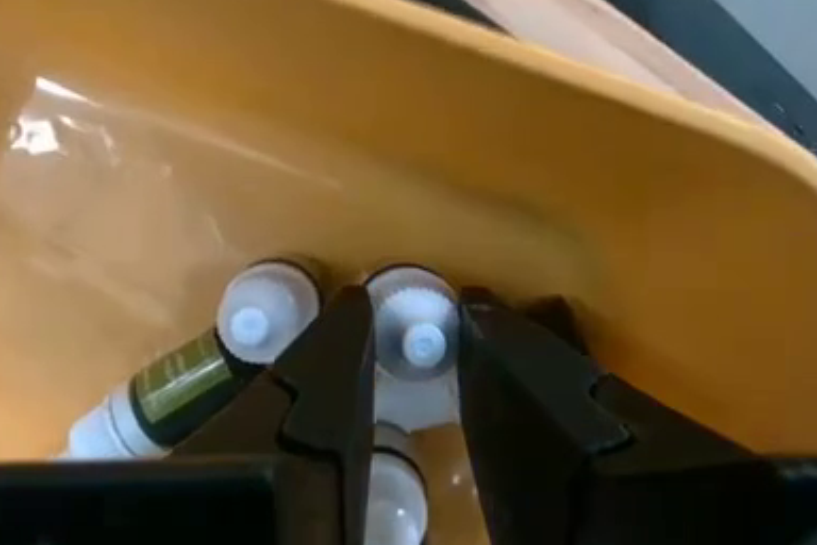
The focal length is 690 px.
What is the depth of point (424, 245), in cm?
15.3
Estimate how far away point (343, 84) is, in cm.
10.9
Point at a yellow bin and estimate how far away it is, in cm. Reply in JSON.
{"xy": [28, 105], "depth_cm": 15.8}
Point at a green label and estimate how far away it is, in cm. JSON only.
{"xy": [184, 375], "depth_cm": 13.9}
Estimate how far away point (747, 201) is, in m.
0.089
